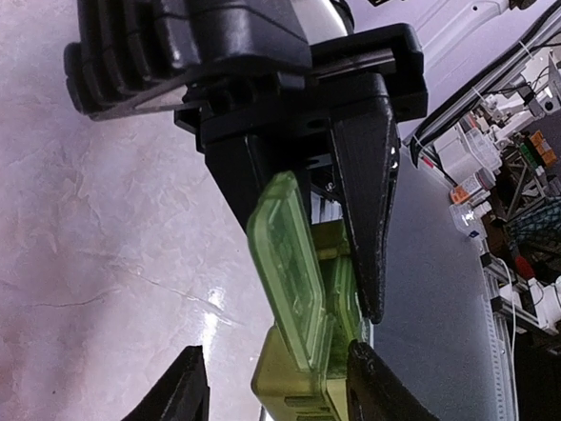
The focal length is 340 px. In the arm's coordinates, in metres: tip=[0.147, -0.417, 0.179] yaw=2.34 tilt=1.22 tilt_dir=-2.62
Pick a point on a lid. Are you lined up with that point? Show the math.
Lid: pixel (278, 234)
Where the gripper would land if it went straight down: (276, 359)
Error right in the picture ≈ -0.026 m
Error up in the picture ≈ 0.014 m
Picture right, in the arm's axes = (cos(yaw), sin(yaw)) = (cos(2.34), sin(2.34)) = (-0.696, 0.718)
Picture up, in the arm's axes = (-sin(yaw), cos(yaw)) = (-0.718, -0.696)
Move = error right · picture right + error up · picture up = -0.026 · (-0.696, 0.718) + 0.014 · (-0.718, -0.696) = (0.008, -0.028) m
Goal = tip + move = (0.147, -0.417) + (0.008, -0.028) = (0.155, -0.445) m
Distance to move = √(0.008² + (-0.028)²) = 0.029 m
Lined up (within 0.02 m)? 0.029 ≥ 0.02, so no
